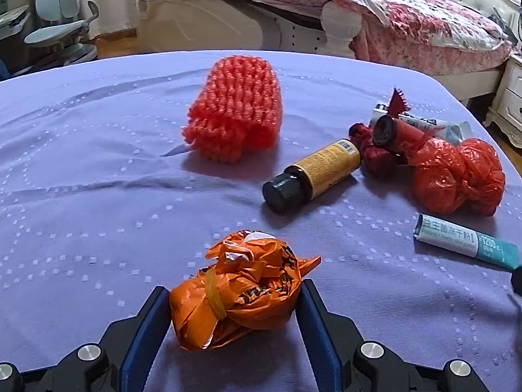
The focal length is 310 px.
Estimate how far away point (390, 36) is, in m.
0.64
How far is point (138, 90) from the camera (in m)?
0.29
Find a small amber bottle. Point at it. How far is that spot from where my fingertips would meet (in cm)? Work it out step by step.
Where the fingertips would meet: at (229, 296), depth: about 13.1 cm
Small amber bottle: at (314, 174), depth: about 17.0 cm
Ahead = object depth - fingertip depth = 17.0 - 13.1 = 3.9 cm
Right of the fingertips: about 4.7 cm
Down from the fingertips: about -5.7 cm
Distance = sqrt(ahead^2 + right^2 + down^2) = sqrt(3.9^2 + 4.7^2 + (-5.7)^2) = 8.4 cm
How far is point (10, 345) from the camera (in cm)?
11.7
